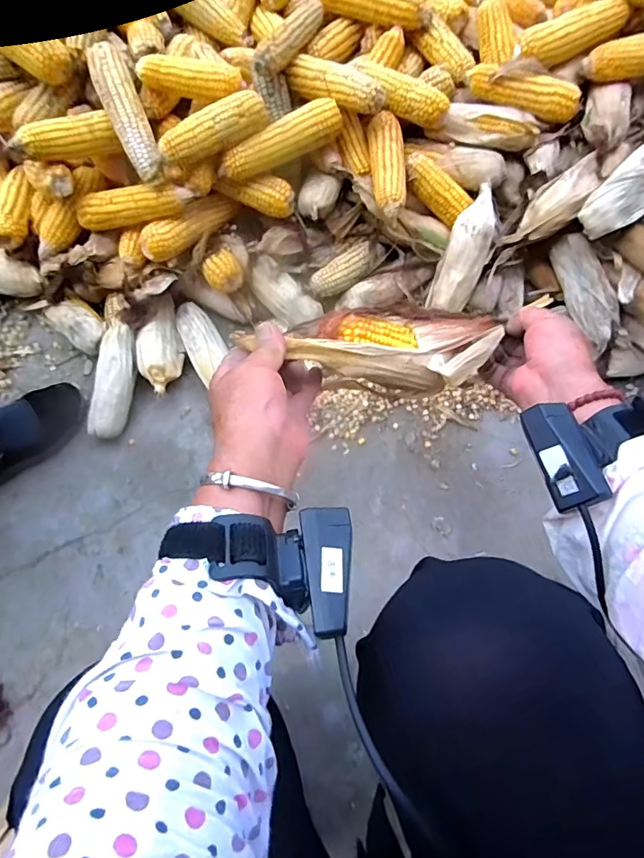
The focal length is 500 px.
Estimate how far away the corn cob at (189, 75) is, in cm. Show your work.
Edge pixels: (136, 73), (244, 85)
Actual size: about 14.9 cm
Apparent size = sqrt((244 - 136)^2 + (85 - 73)^2) = 109 px
Distance = focal length * actual size / apparent size = 500 * 14.9 / 109 = 68.3 cm
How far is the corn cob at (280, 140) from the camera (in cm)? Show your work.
Edge pixels: (220, 177), (340, 110)
Actual size: about 19.7 cm
Apparent size = sqrt((340 - 220)^2 + (177 - 110)^2) = 137 px
Distance = focal length * actual size / apparent size = 500 * 19.7 / 137 = 71.9 cm
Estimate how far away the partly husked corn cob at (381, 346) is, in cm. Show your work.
Edge pixels: (283, 338), (492, 356)
Actual size: about 17.4 cm
Apparent size = sqrt((492 - 283)^2 + (356 - 338)^2) = 210 px
Distance = focal length * actual size / apparent size = 500 * 17.4 / 210 = 41.4 cm
